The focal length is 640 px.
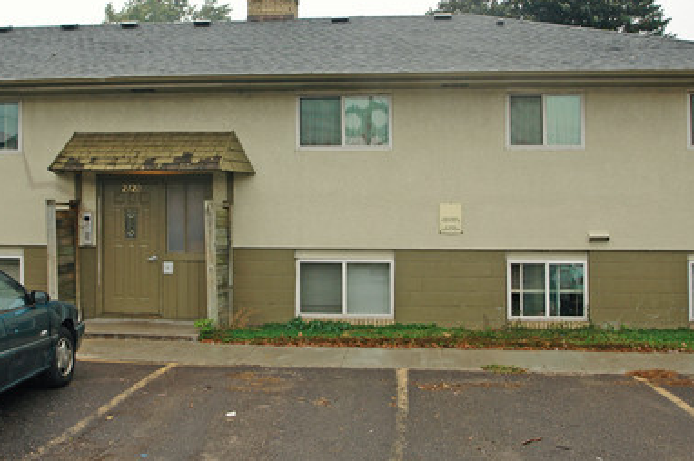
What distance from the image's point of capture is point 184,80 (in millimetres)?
10310

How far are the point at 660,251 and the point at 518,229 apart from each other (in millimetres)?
2247

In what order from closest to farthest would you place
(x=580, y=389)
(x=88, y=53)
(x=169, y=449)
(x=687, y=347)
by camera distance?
(x=169, y=449) < (x=580, y=389) < (x=687, y=347) < (x=88, y=53)

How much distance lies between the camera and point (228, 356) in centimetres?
883

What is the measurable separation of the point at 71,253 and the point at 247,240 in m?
2.89

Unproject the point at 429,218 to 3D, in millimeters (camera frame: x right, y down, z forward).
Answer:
(1340, -206, 10682)

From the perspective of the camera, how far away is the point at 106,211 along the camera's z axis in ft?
35.2

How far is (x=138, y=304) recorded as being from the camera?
10661mm

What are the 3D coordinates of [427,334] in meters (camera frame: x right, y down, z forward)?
(1.23, 1.60, 10.08)

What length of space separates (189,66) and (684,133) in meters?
8.25

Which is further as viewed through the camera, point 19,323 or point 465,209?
point 465,209

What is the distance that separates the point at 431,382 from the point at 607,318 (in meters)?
4.42

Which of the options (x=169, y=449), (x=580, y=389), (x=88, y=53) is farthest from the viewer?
(x=88, y=53)

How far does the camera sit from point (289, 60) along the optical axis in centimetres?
1104

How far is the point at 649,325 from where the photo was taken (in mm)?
10711

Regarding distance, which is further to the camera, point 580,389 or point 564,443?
point 580,389

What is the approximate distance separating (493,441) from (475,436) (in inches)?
7.3

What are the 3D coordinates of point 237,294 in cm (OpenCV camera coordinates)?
(-187, 108, 1080)

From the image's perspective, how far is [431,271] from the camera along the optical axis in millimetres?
10719

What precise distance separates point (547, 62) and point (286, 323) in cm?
603

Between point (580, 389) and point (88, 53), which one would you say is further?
point (88, 53)

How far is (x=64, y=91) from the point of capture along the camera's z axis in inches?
418

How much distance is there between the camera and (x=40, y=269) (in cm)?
1080
